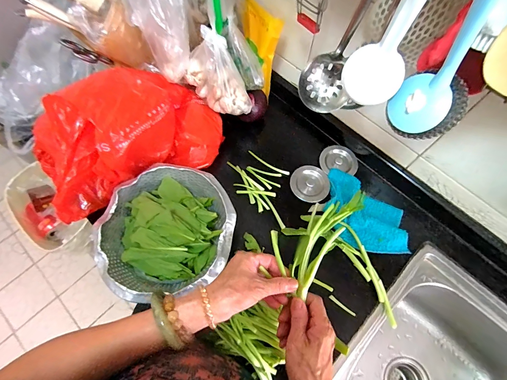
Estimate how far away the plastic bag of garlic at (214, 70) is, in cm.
53.4
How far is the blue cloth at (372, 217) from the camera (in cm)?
60.6
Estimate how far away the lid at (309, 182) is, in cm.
62.0
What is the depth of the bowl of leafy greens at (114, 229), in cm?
51.6
